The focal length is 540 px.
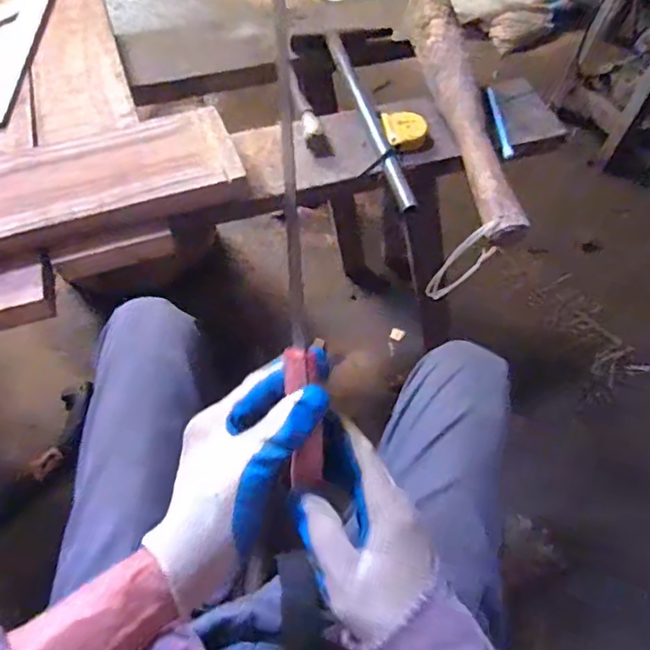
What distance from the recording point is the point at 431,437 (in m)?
0.556

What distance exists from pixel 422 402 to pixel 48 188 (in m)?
0.487

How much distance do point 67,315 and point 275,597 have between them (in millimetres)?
919

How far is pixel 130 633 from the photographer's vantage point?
30.0cm

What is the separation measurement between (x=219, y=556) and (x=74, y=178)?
1.626 ft

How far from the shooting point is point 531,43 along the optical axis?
1663mm

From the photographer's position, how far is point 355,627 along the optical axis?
12.29 inches

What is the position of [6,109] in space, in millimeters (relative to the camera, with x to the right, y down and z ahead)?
(-440, -297, 728)

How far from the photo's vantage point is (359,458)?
1.172ft

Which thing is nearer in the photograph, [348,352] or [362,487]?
[362,487]

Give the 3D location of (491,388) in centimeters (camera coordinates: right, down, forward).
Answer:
(17.7, 6.8, 57.6)

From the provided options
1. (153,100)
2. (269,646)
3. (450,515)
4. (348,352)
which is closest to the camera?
(269,646)

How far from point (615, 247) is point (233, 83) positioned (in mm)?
1052

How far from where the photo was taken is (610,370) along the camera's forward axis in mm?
1093

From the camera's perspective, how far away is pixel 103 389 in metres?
0.506

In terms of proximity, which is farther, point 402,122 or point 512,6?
point 512,6

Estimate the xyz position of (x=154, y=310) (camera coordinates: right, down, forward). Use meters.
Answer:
(-0.174, -0.014, 0.542)

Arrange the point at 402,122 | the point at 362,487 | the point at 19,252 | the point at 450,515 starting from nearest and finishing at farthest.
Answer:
the point at 362,487 → the point at 450,515 → the point at 19,252 → the point at 402,122

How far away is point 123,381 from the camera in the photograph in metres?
0.503

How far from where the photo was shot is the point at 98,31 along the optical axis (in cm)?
82.4

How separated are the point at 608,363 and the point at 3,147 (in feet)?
3.671

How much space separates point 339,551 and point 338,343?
0.801 m
